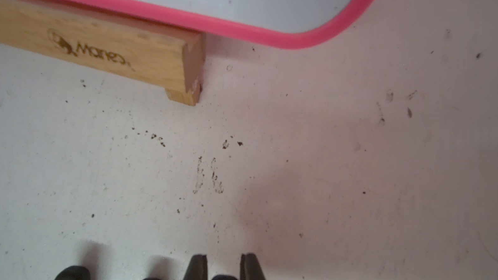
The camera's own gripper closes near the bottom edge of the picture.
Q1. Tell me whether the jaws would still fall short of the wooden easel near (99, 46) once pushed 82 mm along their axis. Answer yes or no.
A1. no

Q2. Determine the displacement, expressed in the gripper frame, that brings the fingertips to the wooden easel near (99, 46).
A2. 0.059 m to the left / 0.083 m up / 0.041 m forward

